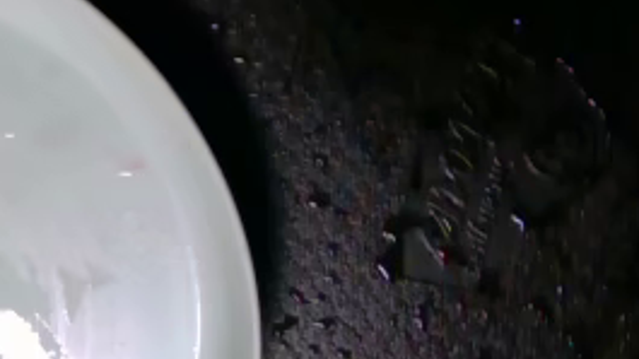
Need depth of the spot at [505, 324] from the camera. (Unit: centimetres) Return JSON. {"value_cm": 18.4}
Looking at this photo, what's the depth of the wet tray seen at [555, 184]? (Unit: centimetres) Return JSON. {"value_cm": 17.9}
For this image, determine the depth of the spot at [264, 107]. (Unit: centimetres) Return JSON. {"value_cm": 17.4}
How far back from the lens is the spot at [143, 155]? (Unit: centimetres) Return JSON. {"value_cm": 17.0}
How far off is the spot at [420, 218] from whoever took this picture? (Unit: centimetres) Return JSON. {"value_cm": 17.9}
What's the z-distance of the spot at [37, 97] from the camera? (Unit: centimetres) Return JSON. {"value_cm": 16.8}
